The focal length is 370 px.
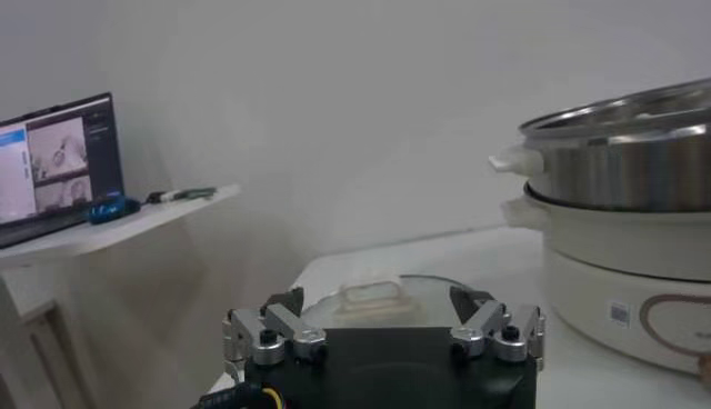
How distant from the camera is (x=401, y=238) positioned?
81.0 centimetres

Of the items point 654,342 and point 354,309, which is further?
point 354,309

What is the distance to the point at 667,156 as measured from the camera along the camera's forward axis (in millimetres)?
260

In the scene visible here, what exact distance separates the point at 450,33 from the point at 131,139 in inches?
29.70

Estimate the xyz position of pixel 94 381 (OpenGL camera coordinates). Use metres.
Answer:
(-0.786, -0.516, -1.075)

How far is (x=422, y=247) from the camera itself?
0.750 m

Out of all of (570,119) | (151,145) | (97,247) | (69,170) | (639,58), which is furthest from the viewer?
(151,145)

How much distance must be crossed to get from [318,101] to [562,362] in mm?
626

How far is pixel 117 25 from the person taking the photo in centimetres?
80.2

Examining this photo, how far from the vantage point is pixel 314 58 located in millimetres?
747

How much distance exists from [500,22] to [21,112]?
44.11 inches

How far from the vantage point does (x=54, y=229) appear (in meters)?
0.610

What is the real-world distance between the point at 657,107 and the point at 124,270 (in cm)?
115.2

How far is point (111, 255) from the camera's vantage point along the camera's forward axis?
0.950 m

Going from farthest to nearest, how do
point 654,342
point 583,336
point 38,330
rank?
1. point 38,330
2. point 583,336
3. point 654,342

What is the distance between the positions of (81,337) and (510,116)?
1.270 meters

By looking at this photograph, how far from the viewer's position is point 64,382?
3.462ft

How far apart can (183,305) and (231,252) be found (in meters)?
0.216

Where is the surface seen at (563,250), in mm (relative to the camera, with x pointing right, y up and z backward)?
(208, -43, -368)

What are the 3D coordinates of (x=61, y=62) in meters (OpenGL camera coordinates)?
(-0.695, 0.338, -0.844)

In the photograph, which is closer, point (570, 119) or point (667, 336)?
point (667, 336)

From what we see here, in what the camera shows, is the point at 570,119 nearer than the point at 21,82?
Yes

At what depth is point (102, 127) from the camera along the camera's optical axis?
764mm
